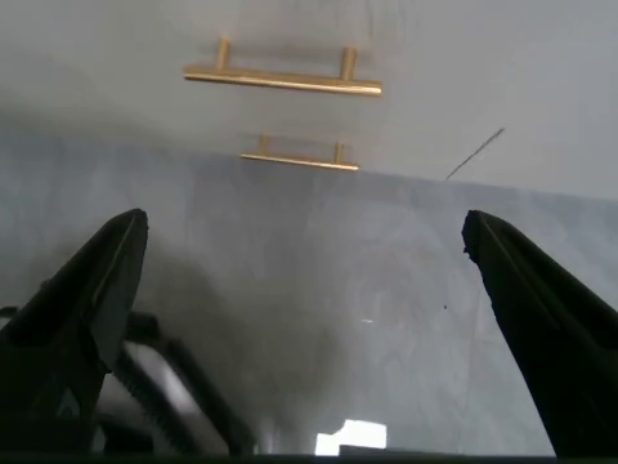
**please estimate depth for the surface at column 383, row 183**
I'd say 69.2 cm.

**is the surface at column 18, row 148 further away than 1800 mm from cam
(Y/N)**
N

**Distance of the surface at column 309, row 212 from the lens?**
Maybe 69.2 cm.

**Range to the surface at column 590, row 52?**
26.5 cm, roughly.

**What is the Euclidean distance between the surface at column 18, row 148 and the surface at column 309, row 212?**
Estimated: 53.1 cm.

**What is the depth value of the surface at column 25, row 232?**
Approximately 70.8 cm.

